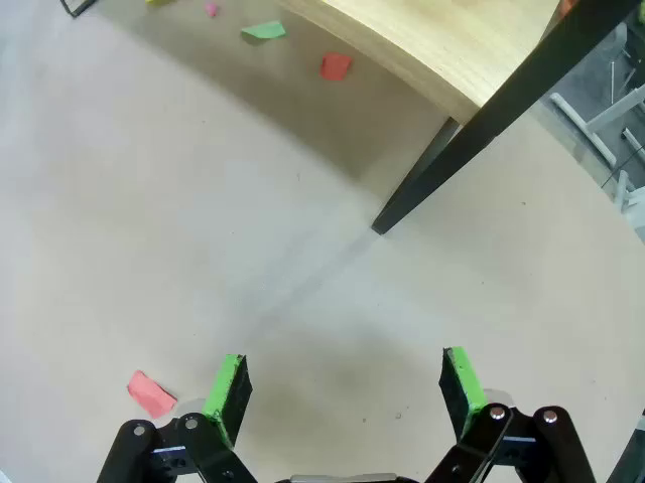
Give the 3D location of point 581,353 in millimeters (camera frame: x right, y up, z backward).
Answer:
(243, -97, -268)

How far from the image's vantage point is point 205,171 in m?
0.260

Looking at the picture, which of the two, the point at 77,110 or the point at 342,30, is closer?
the point at 342,30

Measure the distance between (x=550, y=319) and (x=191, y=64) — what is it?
0.384m

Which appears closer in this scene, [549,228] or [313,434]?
[313,434]

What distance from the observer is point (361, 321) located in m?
0.254

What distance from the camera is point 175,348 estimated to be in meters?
0.237

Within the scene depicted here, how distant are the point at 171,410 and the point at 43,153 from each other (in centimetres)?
24.5

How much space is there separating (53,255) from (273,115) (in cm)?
21.2

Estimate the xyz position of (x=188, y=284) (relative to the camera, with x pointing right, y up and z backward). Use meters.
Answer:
(-0.093, -0.024, -0.245)

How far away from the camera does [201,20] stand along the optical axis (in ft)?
0.930

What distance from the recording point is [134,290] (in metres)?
0.240

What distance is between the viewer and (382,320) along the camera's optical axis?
10.05 inches

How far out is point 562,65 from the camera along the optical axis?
69mm

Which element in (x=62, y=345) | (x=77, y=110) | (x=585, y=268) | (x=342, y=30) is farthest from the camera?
(x=585, y=268)

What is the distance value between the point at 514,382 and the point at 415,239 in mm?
148

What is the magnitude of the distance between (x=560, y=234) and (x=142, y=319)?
0.359m

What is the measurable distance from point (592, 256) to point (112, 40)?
0.514m

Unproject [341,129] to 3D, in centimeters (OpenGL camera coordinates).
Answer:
(1.6, 9.6, -27.6)

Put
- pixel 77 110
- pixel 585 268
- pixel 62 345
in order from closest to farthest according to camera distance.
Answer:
pixel 62 345
pixel 77 110
pixel 585 268

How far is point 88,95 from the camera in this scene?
10.21 inches

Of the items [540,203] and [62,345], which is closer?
[62,345]

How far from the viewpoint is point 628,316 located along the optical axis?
281 millimetres
